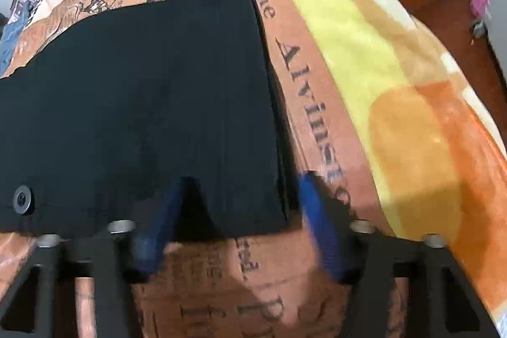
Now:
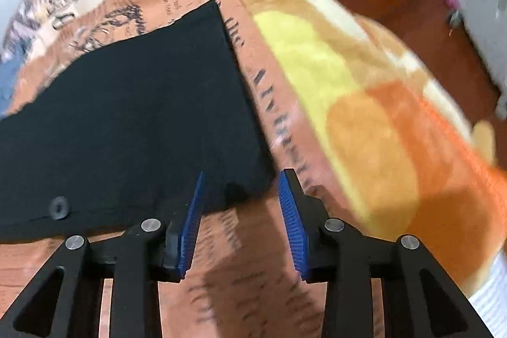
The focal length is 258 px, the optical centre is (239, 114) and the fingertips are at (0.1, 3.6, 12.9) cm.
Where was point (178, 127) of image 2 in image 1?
[187, 107]
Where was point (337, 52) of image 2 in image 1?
[382, 36]
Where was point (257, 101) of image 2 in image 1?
[285, 84]
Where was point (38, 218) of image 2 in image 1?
[4, 206]
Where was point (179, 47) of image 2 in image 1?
[198, 18]
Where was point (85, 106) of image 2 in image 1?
[82, 73]
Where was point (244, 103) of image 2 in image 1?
[266, 88]
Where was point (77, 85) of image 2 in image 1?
[76, 51]
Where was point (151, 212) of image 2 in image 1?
[128, 212]
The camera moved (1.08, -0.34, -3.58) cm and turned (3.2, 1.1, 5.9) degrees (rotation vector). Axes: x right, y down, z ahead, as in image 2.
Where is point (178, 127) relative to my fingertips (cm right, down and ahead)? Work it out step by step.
Same point in image 1: (187, 107)
Lens distortion: small
Without the rotation = (187, 107) rotated by (-3.2, -1.1, -5.9) degrees = (182, 127)
Shift in x = 182 − 178 = 4 px, too small to triangulate
Estimated depth ≈ 18.5 cm
Right of the camera = (x − centre x) × depth ÷ focal length = (178 − 239) × 18.5 ÷ 258 = -4.4 cm
Down from the camera = (y − centre y) × depth ÷ focal length = (127 − 114) × 18.5 ÷ 258 = 0.9 cm
From the fingertips = (right, down, depth) − fingertips = (-4.4, 0.9, 18.5) − (0.1, 3.6, 12.9) = (-4.5, -2.7, 5.6) cm
Is that point where the fingertips would close? no
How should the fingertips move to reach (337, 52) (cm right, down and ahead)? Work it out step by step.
Same point in image 1: (382, 36)
Lens distortion: too large to triangulate
Estimated depth ≈ 18.4 cm
Right of the camera ≈ 7.5 cm
Down from the camera ≈ -4.8 cm
From the fingertips = (right, down, depth) − fingertips = (7.5, -4.8, 18.4) − (0.1, 3.6, 12.9) = (7.4, -8.4, 5.5) cm
Is that point where the fingertips would close? no
